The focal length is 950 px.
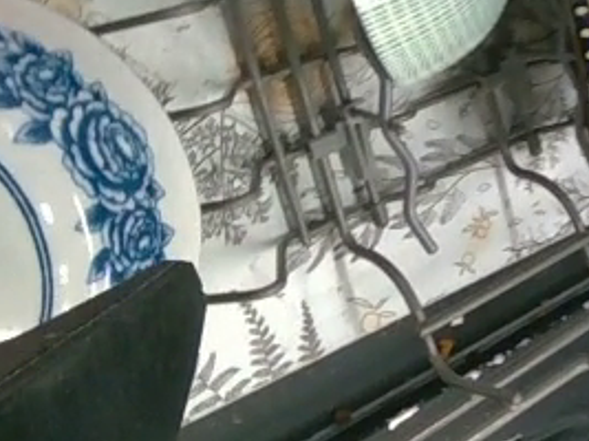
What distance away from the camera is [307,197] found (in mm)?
352

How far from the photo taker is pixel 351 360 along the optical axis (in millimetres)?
367

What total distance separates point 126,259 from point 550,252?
0.239m

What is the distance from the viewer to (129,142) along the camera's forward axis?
22.6cm

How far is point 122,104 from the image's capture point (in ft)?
0.751

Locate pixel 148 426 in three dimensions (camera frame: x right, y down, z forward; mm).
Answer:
(-18, 27, 134)

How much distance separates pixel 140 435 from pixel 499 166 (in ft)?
0.948

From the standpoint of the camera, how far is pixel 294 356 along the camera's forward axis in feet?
1.157

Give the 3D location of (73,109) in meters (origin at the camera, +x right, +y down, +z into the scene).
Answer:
(-0.046, -0.025, 0.219)

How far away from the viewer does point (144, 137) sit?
0.231m

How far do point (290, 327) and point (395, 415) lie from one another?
6.1 cm

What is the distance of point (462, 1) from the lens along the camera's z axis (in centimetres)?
26.8

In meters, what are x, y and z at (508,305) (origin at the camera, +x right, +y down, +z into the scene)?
(0.092, 0.037, 0.403)

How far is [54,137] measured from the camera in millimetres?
213

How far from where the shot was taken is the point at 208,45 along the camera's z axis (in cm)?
33.0

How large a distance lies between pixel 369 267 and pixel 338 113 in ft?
0.200
